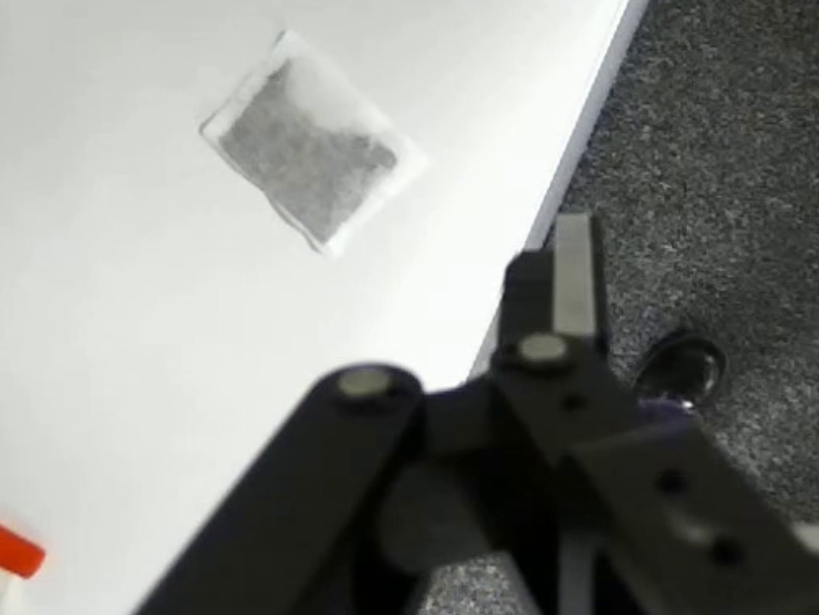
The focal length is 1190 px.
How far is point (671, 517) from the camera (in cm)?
9.2
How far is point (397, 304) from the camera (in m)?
0.510
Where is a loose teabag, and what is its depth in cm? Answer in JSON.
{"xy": [312, 146], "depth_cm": 49.4}
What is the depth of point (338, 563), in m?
0.093
